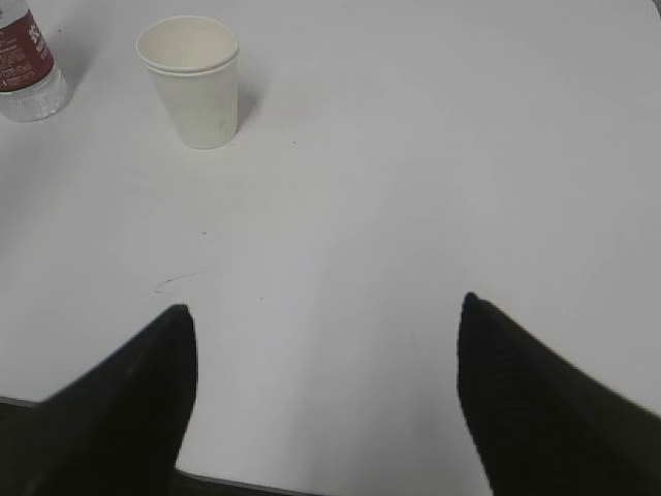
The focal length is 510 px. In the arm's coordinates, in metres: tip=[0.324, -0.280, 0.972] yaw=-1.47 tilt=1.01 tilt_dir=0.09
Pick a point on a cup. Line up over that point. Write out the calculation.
Cup: pixel (195, 84)
Spot straight below the gripper: (314, 472)
Error right in the picture ~ -0.089 m
Error up in the picture ~ 0.252 m
Picture right, in the arm's axes = (cos(yaw), sin(yaw)) = (cos(-1.47), sin(-1.47)) = (0.101, -0.995)
Picture up, in the arm's axes = (-sin(yaw), cos(yaw)) = (0.995, 0.101)
Move = error right * picture right + error up * picture up = -0.089 * (0.101, -0.995) + 0.252 * (0.995, 0.101) = (0.242, 0.114) m
New position = tip + move = (0.324, -0.280) + (0.242, 0.114) = (0.566, -0.166) m
Length of the move = sqrt(0.242**2 + 0.114**2) = 0.268 m
Lined up to begin with (within 0.02 m)? 0.268 >= 0.02, so no
